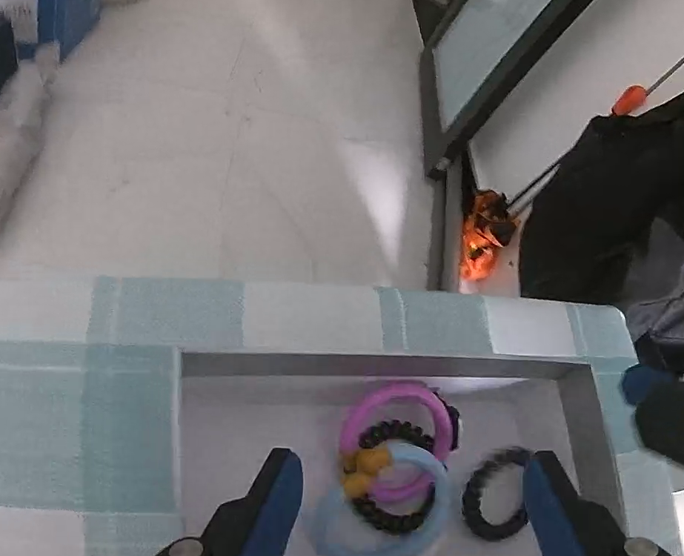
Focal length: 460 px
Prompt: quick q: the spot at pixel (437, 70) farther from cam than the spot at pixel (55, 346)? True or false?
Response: true

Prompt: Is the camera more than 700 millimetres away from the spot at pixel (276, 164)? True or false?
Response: true

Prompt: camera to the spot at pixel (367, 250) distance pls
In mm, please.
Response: Estimated at 833 millimetres.

